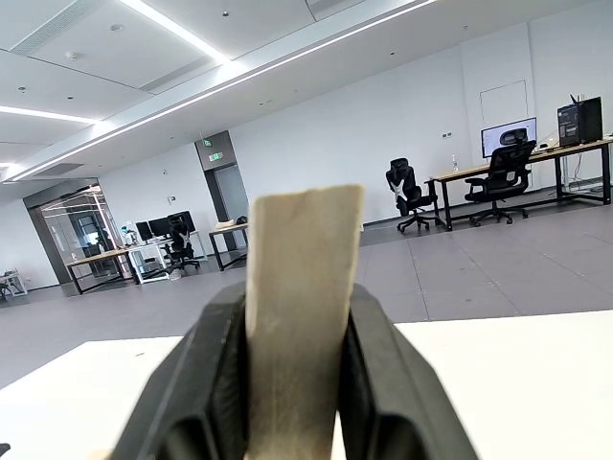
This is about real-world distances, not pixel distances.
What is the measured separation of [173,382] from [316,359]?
31mm

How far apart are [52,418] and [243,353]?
52.6 cm

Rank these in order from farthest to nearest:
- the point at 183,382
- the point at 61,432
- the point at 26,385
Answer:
the point at 26,385 > the point at 61,432 > the point at 183,382

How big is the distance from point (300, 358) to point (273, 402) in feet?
0.04

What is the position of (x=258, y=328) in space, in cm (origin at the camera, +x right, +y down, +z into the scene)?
(-1.0, 1.7, 6.7)

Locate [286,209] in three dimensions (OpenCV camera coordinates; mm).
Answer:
(-3, -10, 64)

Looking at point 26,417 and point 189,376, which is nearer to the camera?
point 189,376

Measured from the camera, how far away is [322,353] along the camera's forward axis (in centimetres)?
6.8

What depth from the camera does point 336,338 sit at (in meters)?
0.07

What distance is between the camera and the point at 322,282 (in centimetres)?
6.6

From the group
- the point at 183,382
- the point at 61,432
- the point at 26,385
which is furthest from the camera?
the point at 26,385

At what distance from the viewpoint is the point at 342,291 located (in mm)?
66

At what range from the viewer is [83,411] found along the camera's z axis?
0.40 m

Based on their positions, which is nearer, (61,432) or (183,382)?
(183,382)

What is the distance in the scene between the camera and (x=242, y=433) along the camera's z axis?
69 mm

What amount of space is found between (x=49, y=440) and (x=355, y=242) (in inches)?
19.96

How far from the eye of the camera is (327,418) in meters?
0.07

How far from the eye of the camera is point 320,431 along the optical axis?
0.239ft

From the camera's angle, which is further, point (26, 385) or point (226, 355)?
point (26, 385)

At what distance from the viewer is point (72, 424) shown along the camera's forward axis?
1.257 feet

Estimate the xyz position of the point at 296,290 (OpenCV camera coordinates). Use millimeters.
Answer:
(-1, 8, 66)
